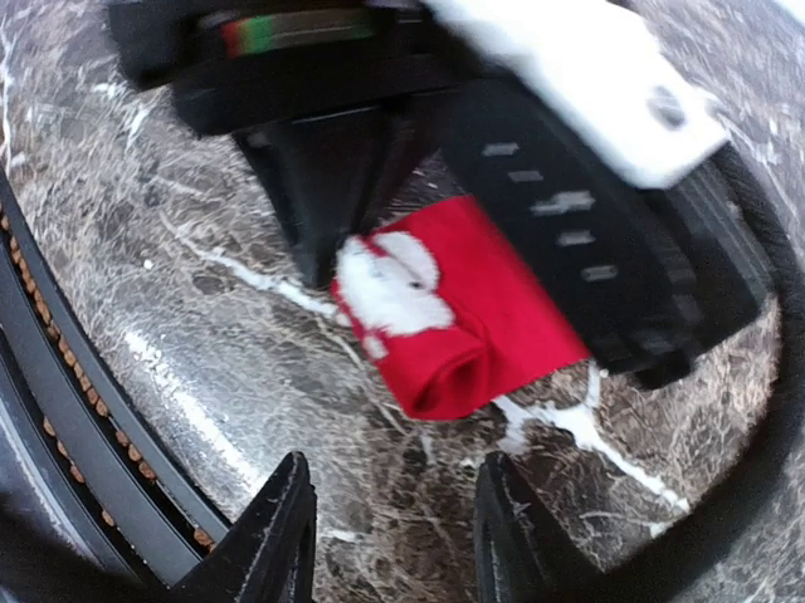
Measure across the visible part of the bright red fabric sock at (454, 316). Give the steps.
Real size ≈ 7.4 cm
Opposite edges: (396, 221), (502, 393)
Size in pixels = √((502 − 396)² + (393 − 221)²) = 202 px
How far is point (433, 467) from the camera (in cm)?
14.0
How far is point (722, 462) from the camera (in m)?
0.138
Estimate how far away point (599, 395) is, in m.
0.148
